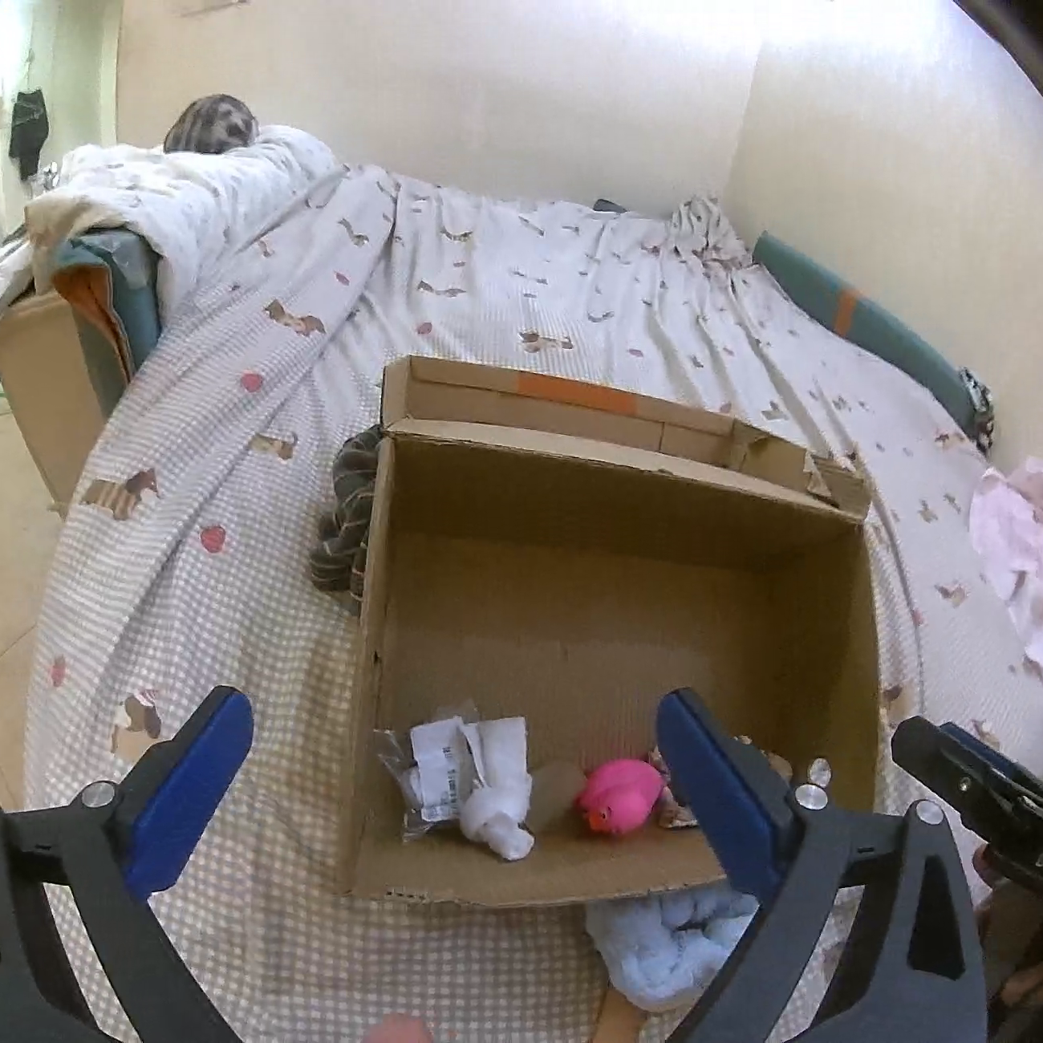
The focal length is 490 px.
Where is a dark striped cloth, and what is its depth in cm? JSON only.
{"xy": [348, 514], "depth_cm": 31.5}
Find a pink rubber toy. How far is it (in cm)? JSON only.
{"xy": [619, 803], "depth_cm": 22.5}
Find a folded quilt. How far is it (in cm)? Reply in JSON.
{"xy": [204, 209], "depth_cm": 44.6}
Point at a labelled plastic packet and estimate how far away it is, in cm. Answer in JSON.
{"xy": [436, 771], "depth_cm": 24.1}
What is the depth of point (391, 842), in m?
0.213
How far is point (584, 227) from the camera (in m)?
1.114
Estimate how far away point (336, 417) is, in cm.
45.7
